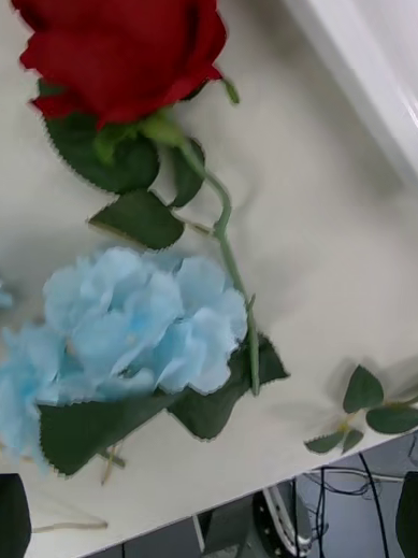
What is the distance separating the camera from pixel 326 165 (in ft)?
0.763

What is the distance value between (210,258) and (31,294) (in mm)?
126

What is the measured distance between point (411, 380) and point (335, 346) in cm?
7.7

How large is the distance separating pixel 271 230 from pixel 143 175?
85 millimetres

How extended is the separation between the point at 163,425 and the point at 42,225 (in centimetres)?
21.6

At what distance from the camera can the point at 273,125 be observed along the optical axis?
0.219 m

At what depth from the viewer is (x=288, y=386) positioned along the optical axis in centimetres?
34.7

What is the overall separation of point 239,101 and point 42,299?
0.184m

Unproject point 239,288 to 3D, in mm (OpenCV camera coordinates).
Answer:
(20, 6, 279)

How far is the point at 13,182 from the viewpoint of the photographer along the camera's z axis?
23.8 cm

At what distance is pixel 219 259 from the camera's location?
27.0 centimetres

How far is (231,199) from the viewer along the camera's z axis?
24.5cm

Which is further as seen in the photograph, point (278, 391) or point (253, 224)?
point (278, 391)

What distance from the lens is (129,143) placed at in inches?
8.30

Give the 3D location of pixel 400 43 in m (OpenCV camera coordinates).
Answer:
(0.088, -0.109, 0.194)

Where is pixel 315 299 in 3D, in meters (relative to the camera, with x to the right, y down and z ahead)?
(0.073, 0.014, 0.291)

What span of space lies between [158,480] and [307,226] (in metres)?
0.324

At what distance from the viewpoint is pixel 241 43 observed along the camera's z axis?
7.72 inches

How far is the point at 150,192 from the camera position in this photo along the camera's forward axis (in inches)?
9.17

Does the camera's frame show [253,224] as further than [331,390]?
No

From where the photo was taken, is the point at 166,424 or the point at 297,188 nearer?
the point at 297,188
